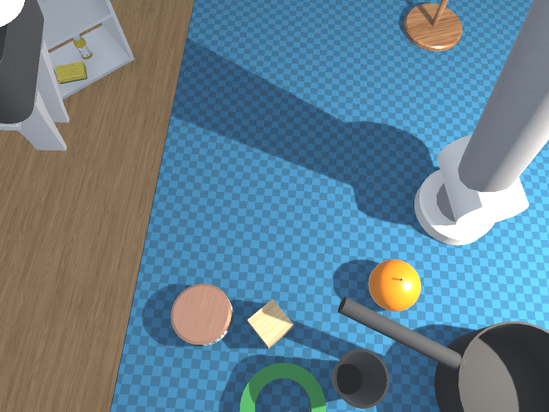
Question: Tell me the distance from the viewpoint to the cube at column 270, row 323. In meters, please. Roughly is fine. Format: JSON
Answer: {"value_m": 0.61}

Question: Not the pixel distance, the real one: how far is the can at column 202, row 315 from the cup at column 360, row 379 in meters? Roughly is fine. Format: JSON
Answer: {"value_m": 0.24}

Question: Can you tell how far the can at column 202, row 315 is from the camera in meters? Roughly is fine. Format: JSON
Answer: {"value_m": 0.62}

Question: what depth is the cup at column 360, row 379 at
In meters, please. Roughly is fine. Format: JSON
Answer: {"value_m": 0.62}

